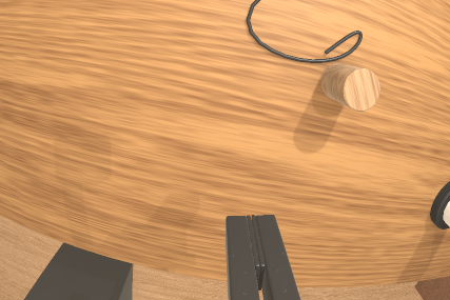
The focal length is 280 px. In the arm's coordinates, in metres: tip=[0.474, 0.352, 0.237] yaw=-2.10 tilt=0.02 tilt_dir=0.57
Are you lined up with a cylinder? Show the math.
Cylinder: pixel (351, 86)
Going straight down, the gripper lands at: (236, 135)
Error right in the picture ≈ 0.101 m
Error up in the picture ≈ 0.067 m
Picture right, in the arm's axes = (cos(yaw), sin(yaw)) = (cos(-2.10), sin(-2.10)) = (-0.505, -0.863)
Picture up, in the arm's axes = (-sin(yaw), cos(yaw)) = (0.863, -0.505)
Move = error right × picture right + error up × picture up = 0.101 × (-0.505, -0.863) + 0.067 × (0.863, -0.505) = (0.007, -0.121) m
New position = tip + move = (0.474, 0.352) + (0.007, -0.121) = (0.481, 0.231) m
Distance to move = √(0.007² + (-0.121)²) = 0.121 m
Lined up (within 0.02 m)? 0.121 ≥ 0.02, so no
